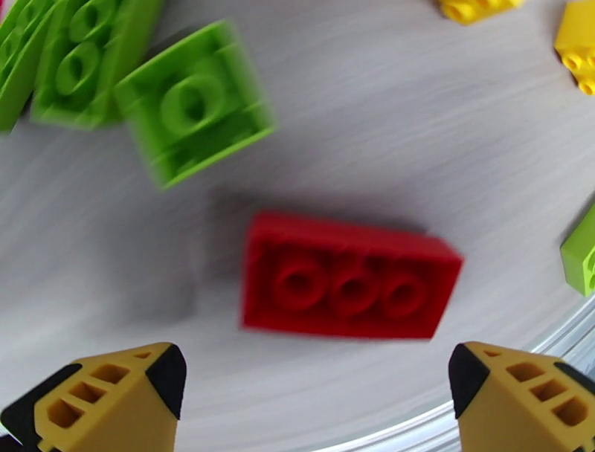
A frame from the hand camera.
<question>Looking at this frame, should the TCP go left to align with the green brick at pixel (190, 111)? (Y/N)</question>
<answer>Y</answer>
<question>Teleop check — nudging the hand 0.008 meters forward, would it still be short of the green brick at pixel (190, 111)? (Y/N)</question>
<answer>Y</answer>
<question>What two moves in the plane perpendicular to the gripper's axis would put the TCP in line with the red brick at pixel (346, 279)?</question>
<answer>0.009 meters to the right; 0.032 meters up</answer>
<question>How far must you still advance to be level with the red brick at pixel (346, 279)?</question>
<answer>0.010 meters</answer>
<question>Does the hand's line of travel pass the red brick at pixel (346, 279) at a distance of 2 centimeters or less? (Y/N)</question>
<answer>N</answer>
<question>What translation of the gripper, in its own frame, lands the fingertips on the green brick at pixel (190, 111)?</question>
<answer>0.031 meters to the left; 0.076 meters up; 0.019 meters forward</answer>
